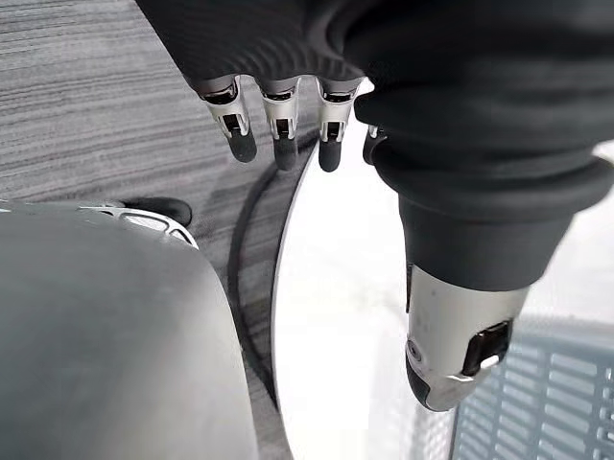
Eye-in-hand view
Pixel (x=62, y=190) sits 49.3cm from the camera.
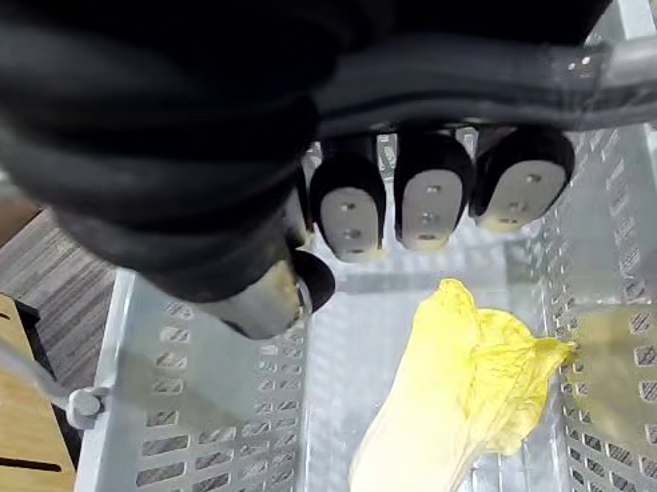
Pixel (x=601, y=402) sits 18.8cm from the camera.
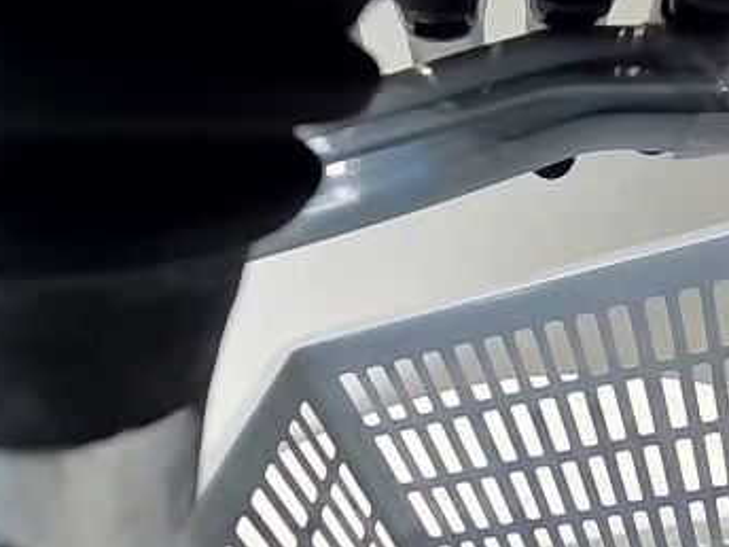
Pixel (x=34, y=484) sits 7.4cm from the camera.
